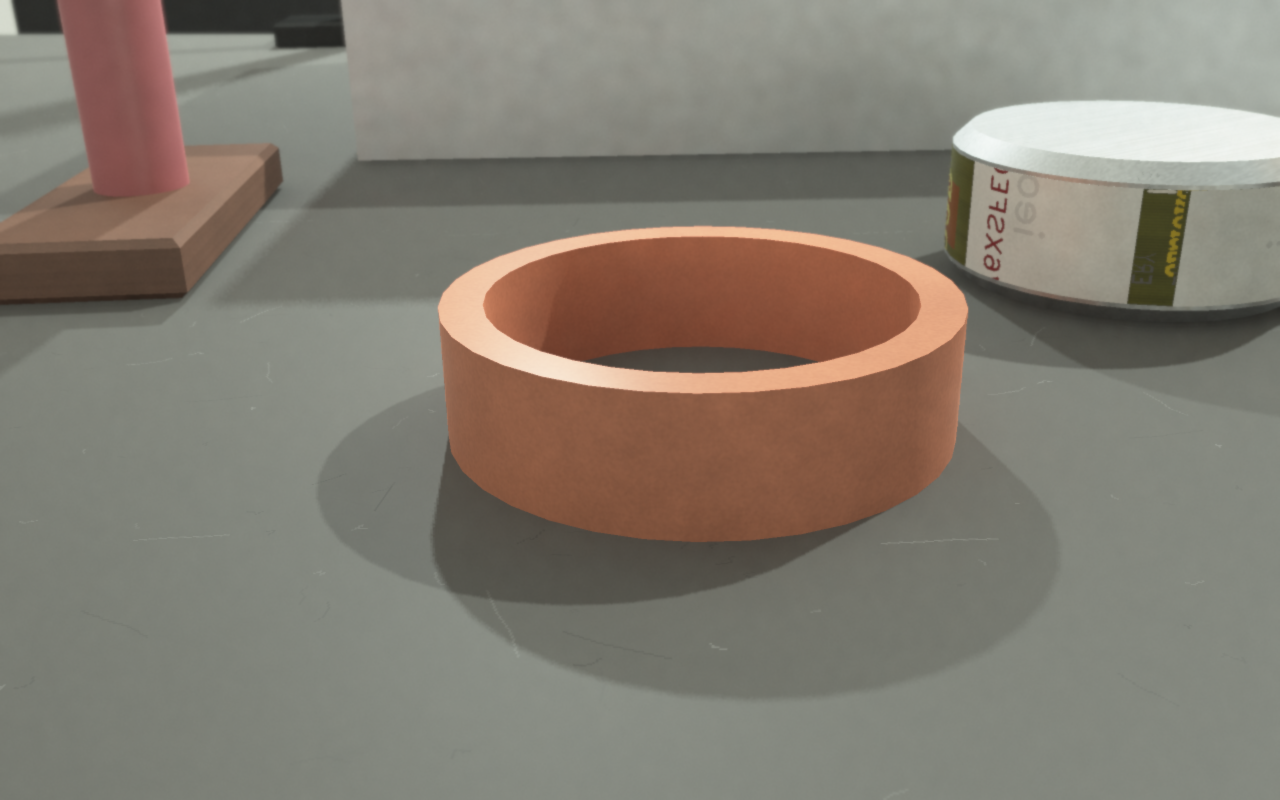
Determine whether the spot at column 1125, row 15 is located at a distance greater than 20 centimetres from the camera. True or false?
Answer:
True
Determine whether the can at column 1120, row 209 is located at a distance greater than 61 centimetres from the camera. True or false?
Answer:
False
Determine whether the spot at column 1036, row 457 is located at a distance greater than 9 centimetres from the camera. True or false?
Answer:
True
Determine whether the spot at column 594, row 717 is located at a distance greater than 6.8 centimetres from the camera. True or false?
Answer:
True
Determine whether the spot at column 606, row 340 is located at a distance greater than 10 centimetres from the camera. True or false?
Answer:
True
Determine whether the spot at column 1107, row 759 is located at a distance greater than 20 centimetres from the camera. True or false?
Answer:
False
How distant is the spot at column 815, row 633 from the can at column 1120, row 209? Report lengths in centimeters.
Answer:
Around 14.2 centimetres
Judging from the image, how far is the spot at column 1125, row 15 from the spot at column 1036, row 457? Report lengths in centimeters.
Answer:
Around 27.7 centimetres
